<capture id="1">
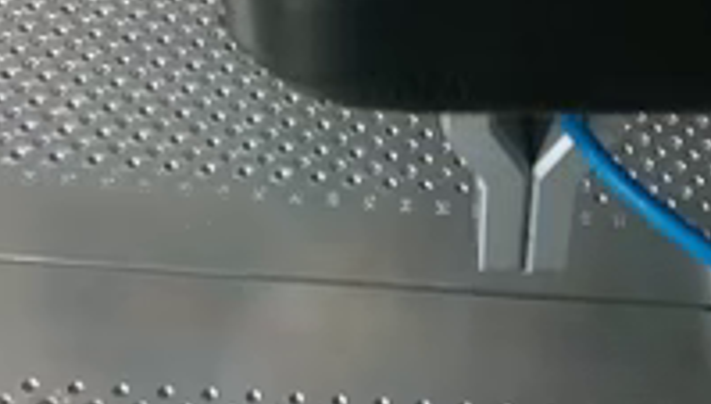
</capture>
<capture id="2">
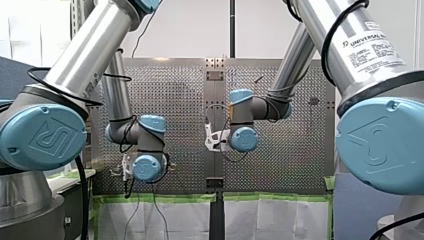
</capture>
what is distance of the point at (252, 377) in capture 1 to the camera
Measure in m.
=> Maybe 0.520 metres.
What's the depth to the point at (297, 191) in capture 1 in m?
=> The point at (297, 191) in capture 1 sits about 0.596 metres away.
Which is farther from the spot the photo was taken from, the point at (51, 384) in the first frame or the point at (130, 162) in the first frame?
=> The point at (130, 162) in the first frame.
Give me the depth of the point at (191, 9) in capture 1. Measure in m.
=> Looks like 0.686 metres.
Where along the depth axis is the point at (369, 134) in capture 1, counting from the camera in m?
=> 0.626 metres or so.
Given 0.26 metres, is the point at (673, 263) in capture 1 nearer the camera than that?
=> no
